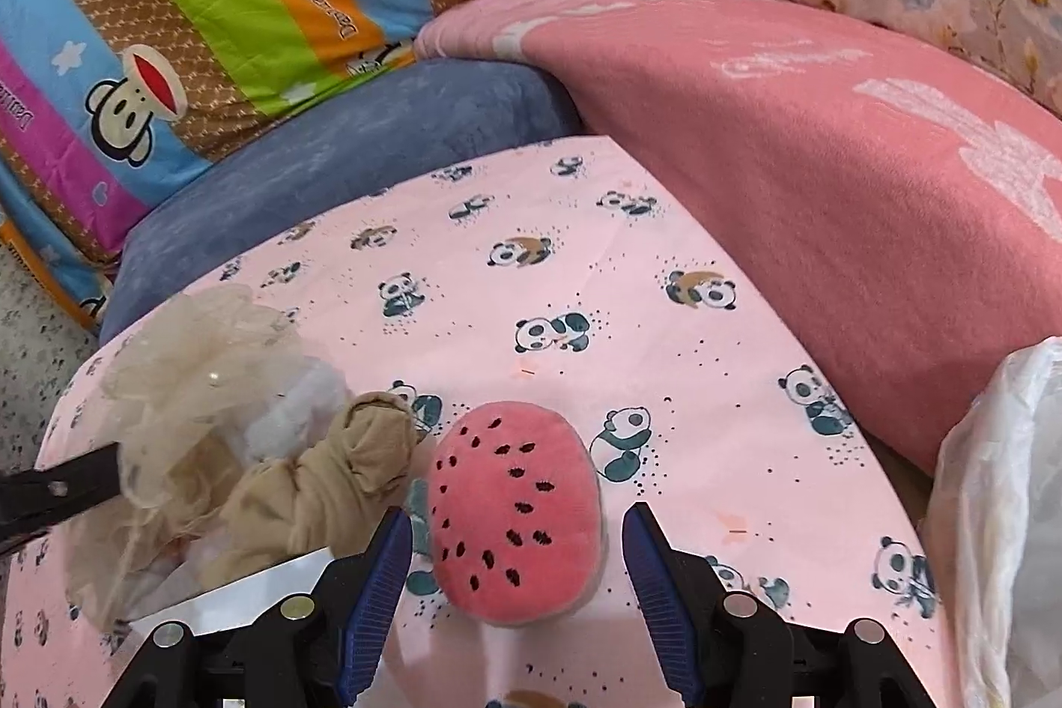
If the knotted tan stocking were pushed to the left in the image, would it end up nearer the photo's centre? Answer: no
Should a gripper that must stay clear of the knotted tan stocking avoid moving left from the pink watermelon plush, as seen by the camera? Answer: yes
